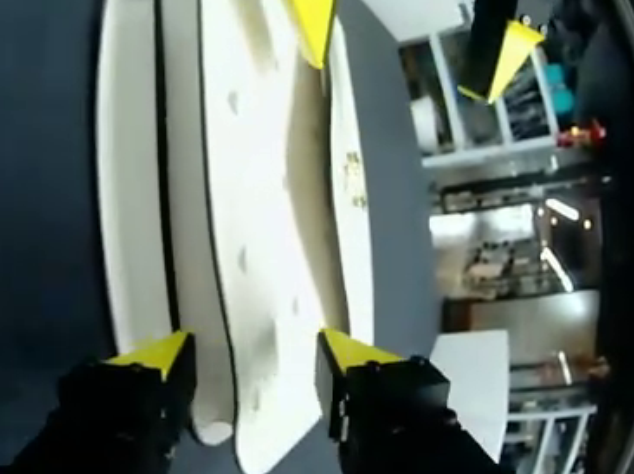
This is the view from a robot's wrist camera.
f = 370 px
Q1. Checking: how far is point <565, 106> from my camera right now? Round it. Don't use digits.
A1. One hundred ninety-five centimetres.

Q2. Tell me which of point <362, 289> and point <340, 187> is more distant from the lens.
A2. Point <362, 289>.

Q3. Tell me the distance between the camera and point <506, 78>. Round it. Don't use digits.
A3. Thirteen centimetres.

